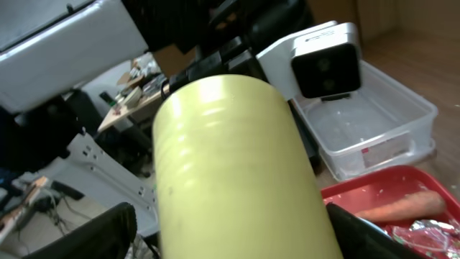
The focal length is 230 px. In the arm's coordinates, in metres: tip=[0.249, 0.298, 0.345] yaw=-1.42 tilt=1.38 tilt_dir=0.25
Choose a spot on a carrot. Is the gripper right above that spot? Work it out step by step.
Carrot: at (399, 205)
Going straight down, the gripper lands: below the image
Error right in the image: about 0.133 m
Error up in the image: about 0.164 m
Image right, in the arm's axes = (cos(yaw), sin(yaw)) = (cos(-1.42), sin(-1.42)) = (0.150, -0.989)
Image up, in the arm's axes = (-sin(yaw), cos(yaw)) = (0.989, 0.150)
Move = error right * image right + error up * image up = 0.133 * (0.150, -0.989) + 0.164 * (0.989, 0.150) = (0.182, -0.107) m
Target = tip + move = (0.249, 0.298) + (0.182, -0.107) = (0.431, 0.191) m
Length of the move = sqrt(0.182^2 + (-0.107)^2) = 0.211 m
Lined up (within 0.02 m)? 0.211 >= 0.02, so no
